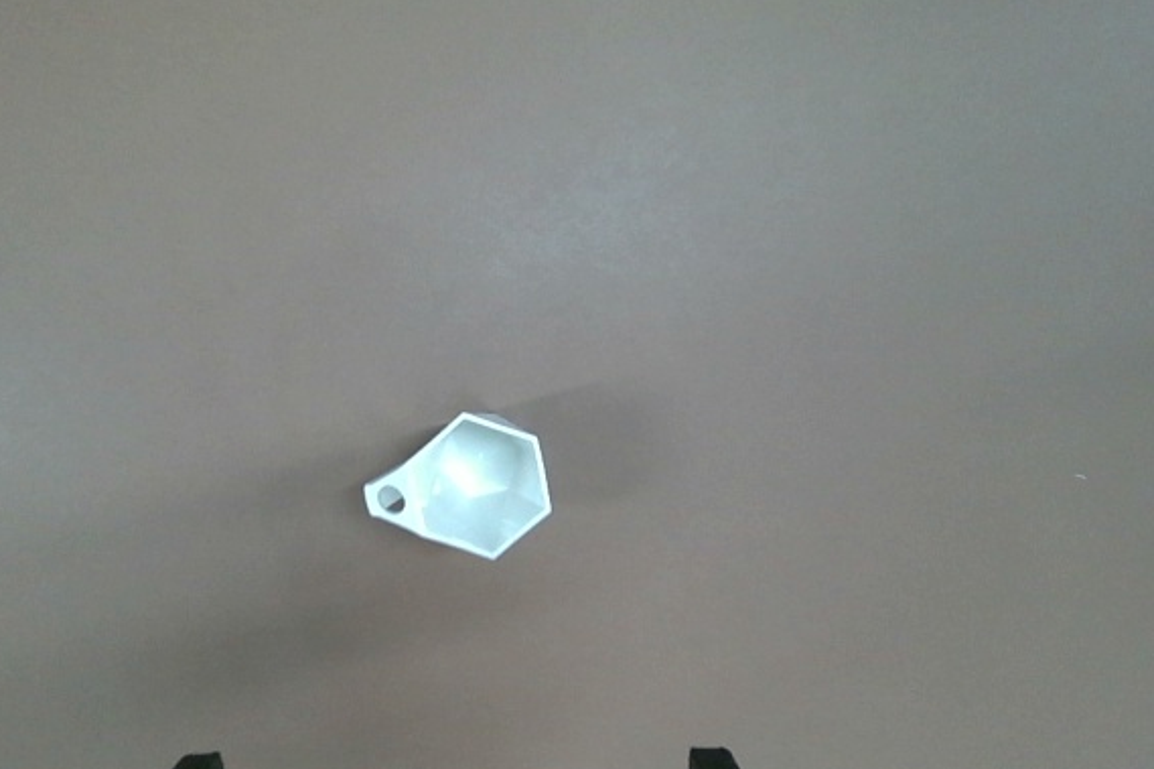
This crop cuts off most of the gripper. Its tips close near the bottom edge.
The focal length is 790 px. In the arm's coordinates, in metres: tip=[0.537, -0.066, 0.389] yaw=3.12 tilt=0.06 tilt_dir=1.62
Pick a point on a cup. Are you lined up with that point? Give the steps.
Cup: at (473, 490)
Spot straight below the gripper: (485, 470)
Gap right in the picture ≈ -0.008 m
Gap up in the picture ≈ -0.012 m
Picture right, in the arm's axes = (cos(yaw), sin(yaw)) = (cos(3.12), sin(3.12)) = (-1.000, 0.022)
Picture up, in the arm's axes = (-sin(yaw), cos(yaw)) = (-0.022, -1.000)
Move = gap right · picture right + gap up · picture up = -0.008 · (-1.000, 0.022) + (-0.012) · (-0.022, -1.000) = (0.008, 0.012) m
Target = tip + move = (0.537, -0.066) + (0.008, 0.012) = (0.545, -0.054) m
Distance to move = √(0.008² + 0.012²) = 0.014 m
Lined up (within 0.02 m)? 0.014 < 0.02, so yes
